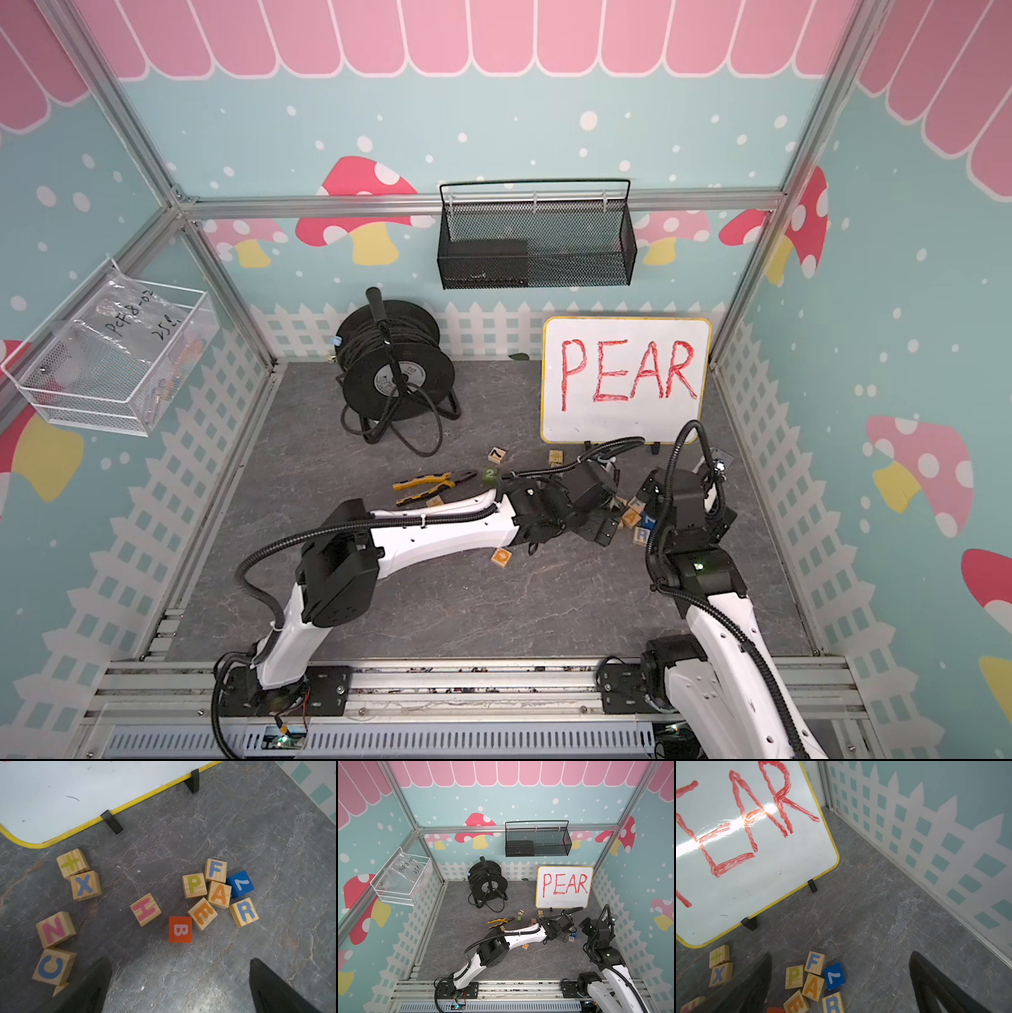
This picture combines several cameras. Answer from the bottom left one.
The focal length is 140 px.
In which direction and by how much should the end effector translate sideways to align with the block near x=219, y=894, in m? Around 0.057 m right.
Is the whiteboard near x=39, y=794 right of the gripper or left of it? Left, judging by the image.
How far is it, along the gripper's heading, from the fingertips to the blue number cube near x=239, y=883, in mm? Approximately 123 mm.
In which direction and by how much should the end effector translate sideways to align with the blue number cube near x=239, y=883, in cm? 8.8 cm right, approximately.
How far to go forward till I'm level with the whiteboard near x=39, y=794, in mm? 112 mm forward.
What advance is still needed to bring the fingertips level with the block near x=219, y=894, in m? 0.110 m along the approach axis.
